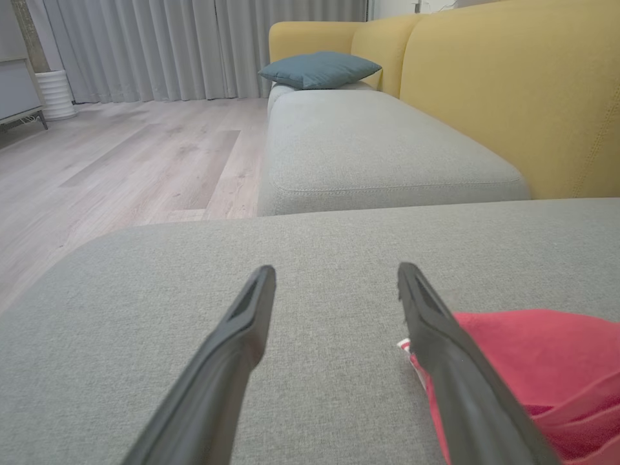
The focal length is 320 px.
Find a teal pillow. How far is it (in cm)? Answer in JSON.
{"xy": [325, 70], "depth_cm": 151.4}
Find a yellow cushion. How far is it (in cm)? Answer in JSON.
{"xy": [591, 86], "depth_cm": 54.3}
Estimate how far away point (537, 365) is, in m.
0.172
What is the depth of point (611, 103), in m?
0.525
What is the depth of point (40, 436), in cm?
18.2
